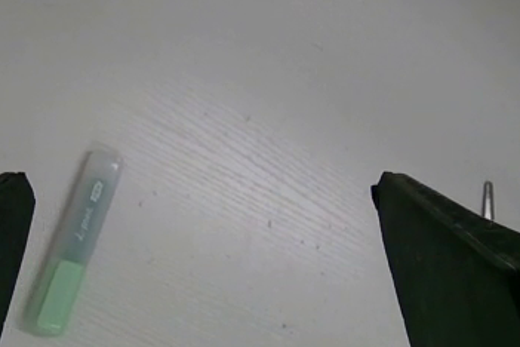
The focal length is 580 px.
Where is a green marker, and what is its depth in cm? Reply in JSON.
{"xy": [74, 243], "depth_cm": 36.1}
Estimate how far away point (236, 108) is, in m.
0.432
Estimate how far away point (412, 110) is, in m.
0.496
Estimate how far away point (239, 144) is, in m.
0.428
